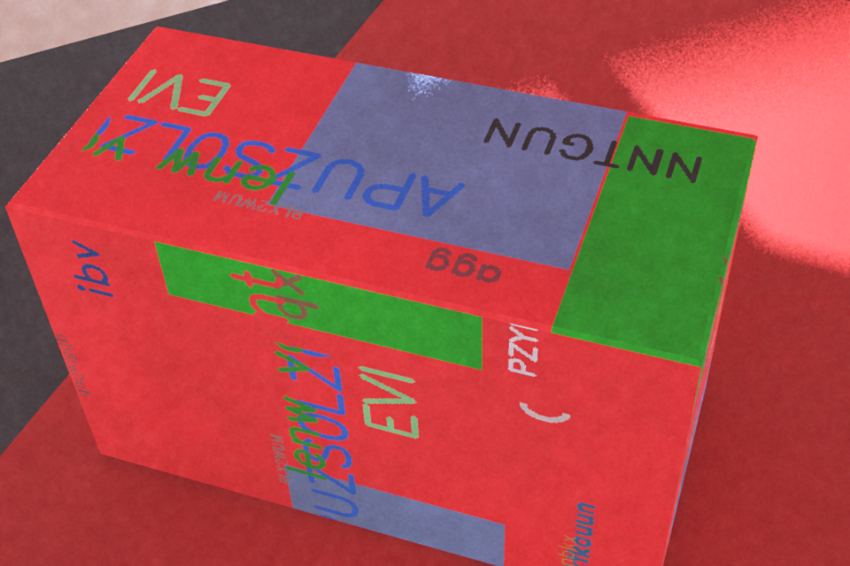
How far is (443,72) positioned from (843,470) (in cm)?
17.3

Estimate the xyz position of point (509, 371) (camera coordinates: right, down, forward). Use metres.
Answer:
(0.014, 0.015, 0.210)

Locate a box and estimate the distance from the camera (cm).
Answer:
(390,294), 20.6 cm

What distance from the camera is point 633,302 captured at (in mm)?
202

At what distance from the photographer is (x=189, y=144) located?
9.20 inches

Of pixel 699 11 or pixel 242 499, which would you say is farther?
pixel 699 11

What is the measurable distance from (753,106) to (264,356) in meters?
0.193

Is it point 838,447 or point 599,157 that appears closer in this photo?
point 599,157

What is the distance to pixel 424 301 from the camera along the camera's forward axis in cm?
20.4

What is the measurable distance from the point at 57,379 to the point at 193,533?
0.239ft

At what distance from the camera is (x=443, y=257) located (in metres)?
0.210

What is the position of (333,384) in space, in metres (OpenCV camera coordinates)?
(-0.017, 0.019, 0.230)

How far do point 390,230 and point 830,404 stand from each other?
4.99 inches

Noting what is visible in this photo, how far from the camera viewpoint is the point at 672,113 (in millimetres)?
359

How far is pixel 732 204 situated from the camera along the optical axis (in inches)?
8.54

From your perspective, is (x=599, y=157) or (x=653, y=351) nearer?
(x=653, y=351)

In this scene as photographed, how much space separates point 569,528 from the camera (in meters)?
0.238

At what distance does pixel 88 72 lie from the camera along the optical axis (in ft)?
1.333
